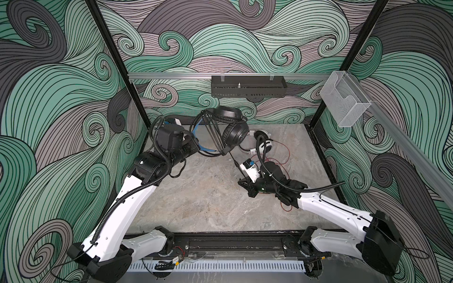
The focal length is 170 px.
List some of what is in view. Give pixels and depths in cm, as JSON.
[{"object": "black base rail", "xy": [293, 241], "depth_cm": 76.2}]
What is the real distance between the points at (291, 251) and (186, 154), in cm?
61.9
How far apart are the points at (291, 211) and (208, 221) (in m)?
0.415
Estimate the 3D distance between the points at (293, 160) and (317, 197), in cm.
56.4
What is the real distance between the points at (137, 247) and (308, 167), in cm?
93.3
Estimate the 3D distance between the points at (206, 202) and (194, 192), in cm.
8.6
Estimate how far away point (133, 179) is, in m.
0.416
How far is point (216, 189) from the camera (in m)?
0.934
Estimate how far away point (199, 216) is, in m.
0.840
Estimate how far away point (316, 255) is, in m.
0.723
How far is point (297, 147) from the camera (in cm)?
112.8
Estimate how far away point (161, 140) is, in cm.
45.5
